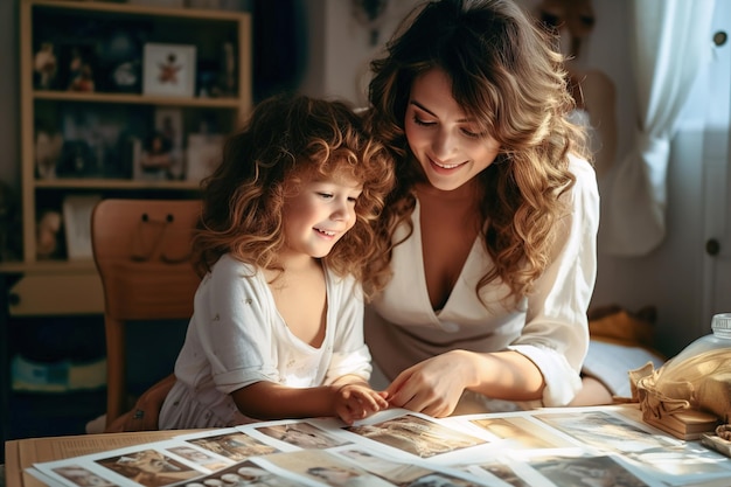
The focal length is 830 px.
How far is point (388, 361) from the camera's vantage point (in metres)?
1.82

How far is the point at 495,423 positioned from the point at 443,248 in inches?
22.7

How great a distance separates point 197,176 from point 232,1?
848 millimetres

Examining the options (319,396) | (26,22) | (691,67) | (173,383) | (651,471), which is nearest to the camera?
(651,471)

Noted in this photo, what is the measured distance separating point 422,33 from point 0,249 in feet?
8.16

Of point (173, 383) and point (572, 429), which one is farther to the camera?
point (173, 383)

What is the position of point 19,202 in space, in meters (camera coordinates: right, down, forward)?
(-1.47, -0.17, 3.52)

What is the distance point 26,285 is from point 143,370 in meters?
0.87

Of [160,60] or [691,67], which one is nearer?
[691,67]

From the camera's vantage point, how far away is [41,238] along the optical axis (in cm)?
335

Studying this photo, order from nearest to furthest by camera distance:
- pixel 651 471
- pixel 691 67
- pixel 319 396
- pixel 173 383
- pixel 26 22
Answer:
pixel 651 471 < pixel 319 396 < pixel 173 383 < pixel 691 67 < pixel 26 22

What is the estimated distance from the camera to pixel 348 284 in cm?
154

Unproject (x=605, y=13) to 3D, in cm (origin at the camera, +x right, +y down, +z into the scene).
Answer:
(91, -88, 317)

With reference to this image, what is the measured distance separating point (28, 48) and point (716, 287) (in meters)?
2.63

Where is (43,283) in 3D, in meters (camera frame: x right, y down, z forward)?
(-1.21, 0.15, 3.12)

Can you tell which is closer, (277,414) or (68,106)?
(277,414)

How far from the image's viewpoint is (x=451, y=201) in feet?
5.55

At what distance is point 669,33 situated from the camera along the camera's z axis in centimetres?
264

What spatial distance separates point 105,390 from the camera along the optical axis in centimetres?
333

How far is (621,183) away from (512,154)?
1481 millimetres

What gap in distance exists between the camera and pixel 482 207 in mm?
1633

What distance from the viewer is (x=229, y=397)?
1.42 meters

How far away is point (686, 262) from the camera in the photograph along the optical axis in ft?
8.89
